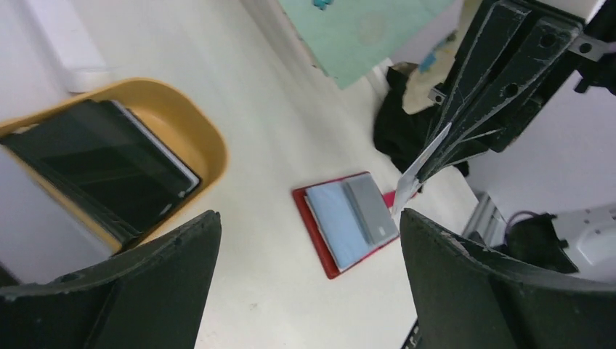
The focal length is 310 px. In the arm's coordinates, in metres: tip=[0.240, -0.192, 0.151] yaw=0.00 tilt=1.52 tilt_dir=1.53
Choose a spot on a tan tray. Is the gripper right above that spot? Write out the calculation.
Tan tray: pixel (163, 108)
Going straight down, the gripper lands at: (198, 285)
Offset right in the picture ≈ -0.068 m
Offset up in the picture ≈ 0.133 m
Picture right, in the arm's axes = (cos(yaw), sin(yaw)) = (cos(0.00), sin(0.00)) = (1.000, 0.000)
Picture up, in the arm's axes = (-sin(yaw), cos(yaw)) = (0.000, 1.000)
Move = offset right * picture right + offset up * picture up = -0.068 * (1.000, 0.000) + 0.133 * (0.000, 1.000) = (-0.068, 0.133) m
Goal = tip + move = (0.240, -0.192) + (-0.068, 0.133) = (0.172, -0.059) m
Distance to move = sqrt((-0.068)^2 + 0.133^2) = 0.149 m
Lined up (within 0.02 m)? 0.149 >= 0.02, so no
